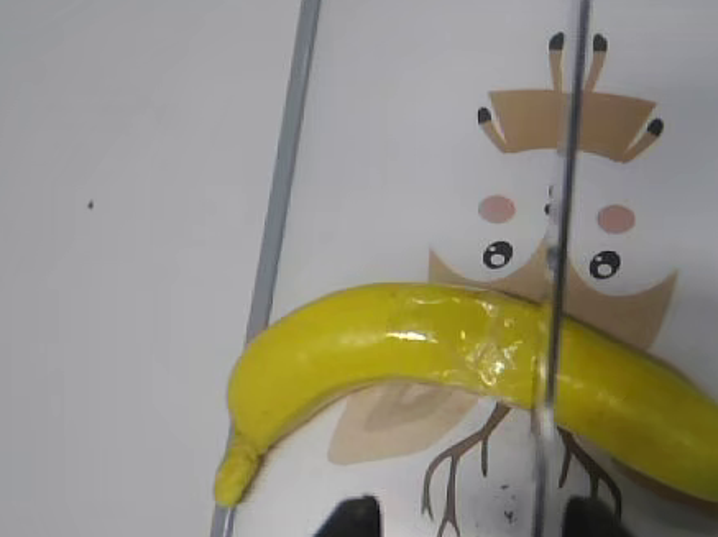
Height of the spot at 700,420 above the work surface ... 33 mm.
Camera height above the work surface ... 292 mm.
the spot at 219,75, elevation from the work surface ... 0 mm.
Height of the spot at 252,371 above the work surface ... 39 mm.
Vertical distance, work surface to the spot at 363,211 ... 0 mm.
